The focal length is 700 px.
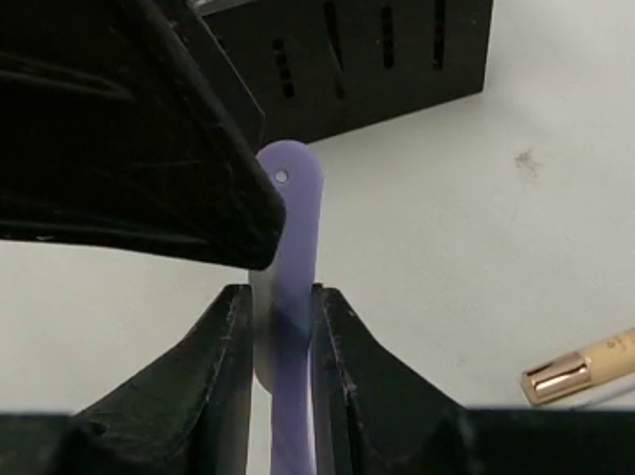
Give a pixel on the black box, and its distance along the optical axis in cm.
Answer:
(305, 66), 39.4 cm

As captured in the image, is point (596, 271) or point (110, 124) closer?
point (110, 124)

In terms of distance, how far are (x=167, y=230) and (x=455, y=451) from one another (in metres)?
0.08

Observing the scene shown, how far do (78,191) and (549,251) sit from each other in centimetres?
33.7

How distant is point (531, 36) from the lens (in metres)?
0.48

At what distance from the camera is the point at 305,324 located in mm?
146

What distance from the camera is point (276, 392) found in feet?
0.49

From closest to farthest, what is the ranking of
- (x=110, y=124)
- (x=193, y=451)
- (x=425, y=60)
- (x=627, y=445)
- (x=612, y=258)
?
(x=627, y=445) → (x=193, y=451) → (x=110, y=124) → (x=612, y=258) → (x=425, y=60)

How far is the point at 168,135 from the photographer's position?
0.11 meters

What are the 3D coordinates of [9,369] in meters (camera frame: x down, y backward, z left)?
(0.078, -0.402, 0.181)

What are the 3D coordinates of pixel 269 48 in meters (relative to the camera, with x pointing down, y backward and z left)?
(-0.103, -0.374, 0.026)

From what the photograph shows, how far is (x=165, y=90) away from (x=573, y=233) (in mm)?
343

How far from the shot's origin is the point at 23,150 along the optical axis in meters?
0.10

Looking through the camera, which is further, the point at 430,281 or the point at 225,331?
the point at 430,281

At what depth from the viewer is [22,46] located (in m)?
0.10

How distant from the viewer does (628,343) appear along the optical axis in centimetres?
35.2

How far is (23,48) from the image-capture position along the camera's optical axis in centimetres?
9.5

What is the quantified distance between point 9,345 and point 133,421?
37.5cm
